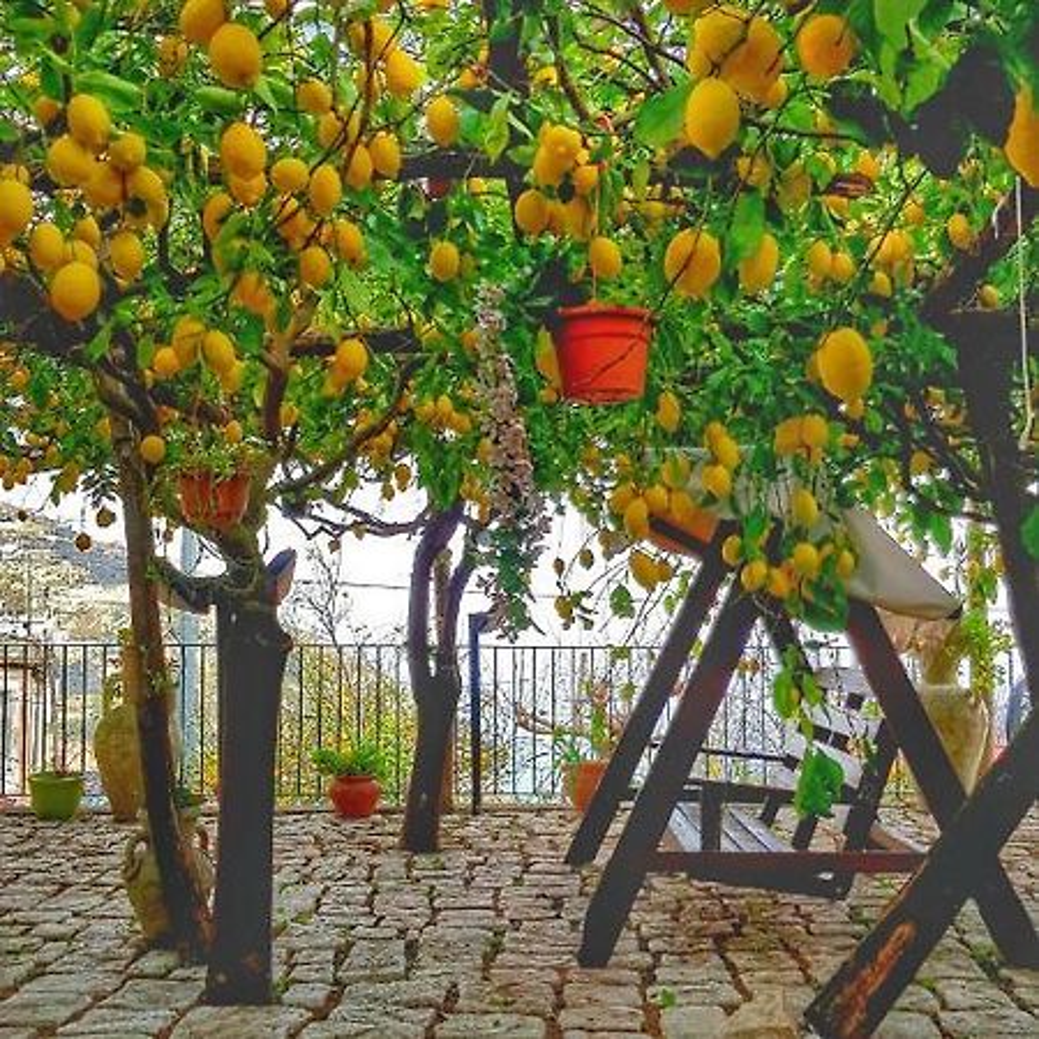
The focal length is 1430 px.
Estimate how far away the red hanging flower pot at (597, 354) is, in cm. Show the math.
Edges: (603, 304), (603, 404)
Actual span ≈ 22.7 cm
Span in the image = 404 − 304 = 100 px
Distance from the camera = focal length × actual span / span in the image = 1430 × 22.7 / 100 = 324.6 cm
